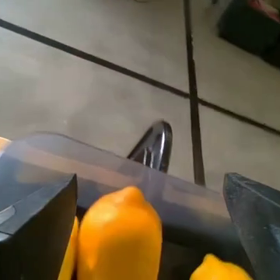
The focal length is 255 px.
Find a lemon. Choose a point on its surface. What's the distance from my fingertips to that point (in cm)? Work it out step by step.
Where the fingertips would meet: pixel (157, 184), depth ≈ 10.9 cm
Lemon: pixel (121, 229), depth ≈ 12.6 cm
Ahead = object depth − fingertip depth = 12.6 − 10.9 = 1.7 cm
Right of the fingertips ≈ -1.6 cm
Down from the fingertips ≈ 2.5 cm
Total distance = √(ahead² + right² + down²) = √(1.7² + (-1.6)² + 2.5²) = 3.4 cm
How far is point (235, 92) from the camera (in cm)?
225.1
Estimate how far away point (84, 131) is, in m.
1.364
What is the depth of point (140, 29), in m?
2.199
